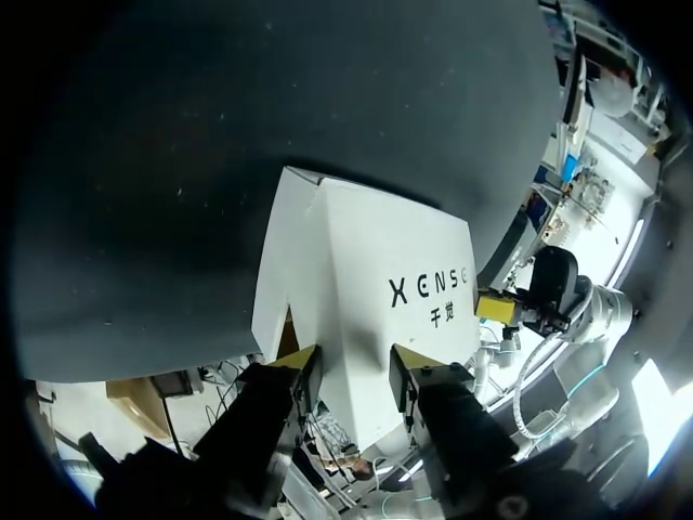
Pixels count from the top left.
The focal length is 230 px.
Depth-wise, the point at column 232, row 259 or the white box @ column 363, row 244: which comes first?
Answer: the white box @ column 363, row 244
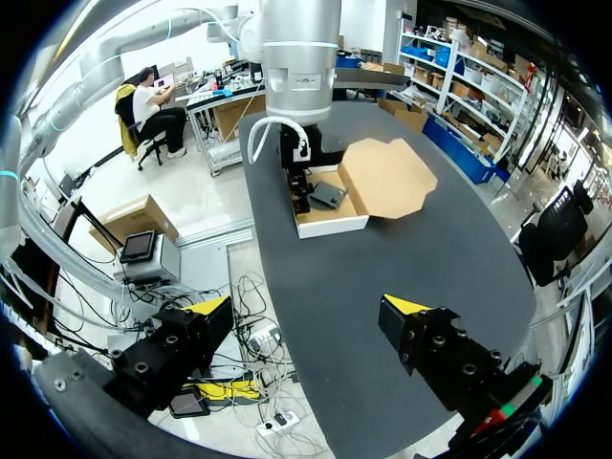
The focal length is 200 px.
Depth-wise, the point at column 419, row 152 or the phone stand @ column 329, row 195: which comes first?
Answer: the phone stand @ column 329, row 195
